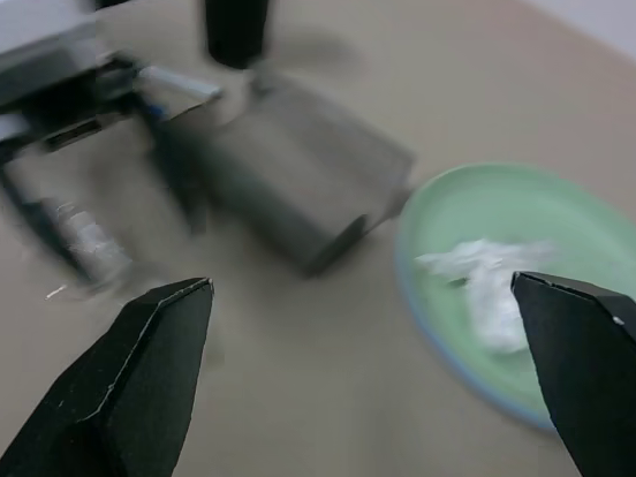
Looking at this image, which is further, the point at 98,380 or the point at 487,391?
the point at 487,391

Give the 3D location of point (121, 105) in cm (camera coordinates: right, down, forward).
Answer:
(-9.6, -6.5, 21.8)

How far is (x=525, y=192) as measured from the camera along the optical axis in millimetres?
339

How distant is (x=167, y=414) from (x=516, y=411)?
0.707ft

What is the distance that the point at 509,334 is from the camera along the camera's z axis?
0.840 ft

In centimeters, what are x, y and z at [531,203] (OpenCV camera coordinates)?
(15.8, -2.6, 33.6)

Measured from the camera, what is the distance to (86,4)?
0.466 feet

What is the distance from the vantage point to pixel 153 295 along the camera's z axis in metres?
0.08

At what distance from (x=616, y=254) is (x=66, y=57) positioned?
35.2 centimetres

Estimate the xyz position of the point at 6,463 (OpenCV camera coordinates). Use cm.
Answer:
(-3.7, 2.6, 5.2)

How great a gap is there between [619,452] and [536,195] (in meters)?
0.30

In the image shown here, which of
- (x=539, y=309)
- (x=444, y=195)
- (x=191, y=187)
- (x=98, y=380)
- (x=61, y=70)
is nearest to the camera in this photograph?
(x=98, y=380)

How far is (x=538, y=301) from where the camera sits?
0.09 metres

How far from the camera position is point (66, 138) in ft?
0.68

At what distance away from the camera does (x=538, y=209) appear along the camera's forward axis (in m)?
0.34

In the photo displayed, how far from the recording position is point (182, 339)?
0.08 metres

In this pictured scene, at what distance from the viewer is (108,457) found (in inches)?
2.31

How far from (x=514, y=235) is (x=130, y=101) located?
10.06 inches

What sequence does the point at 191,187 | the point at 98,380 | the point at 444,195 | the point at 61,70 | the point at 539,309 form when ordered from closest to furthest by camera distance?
the point at 98,380 < the point at 539,309 < the point at 61,70 < the point at 191,187 < the point at 444,195

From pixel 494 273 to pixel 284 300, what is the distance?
0.13 meters

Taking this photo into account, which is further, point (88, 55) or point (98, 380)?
point (88, 55)

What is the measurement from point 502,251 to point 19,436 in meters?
0.27

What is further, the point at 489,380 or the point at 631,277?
the point at 631,277
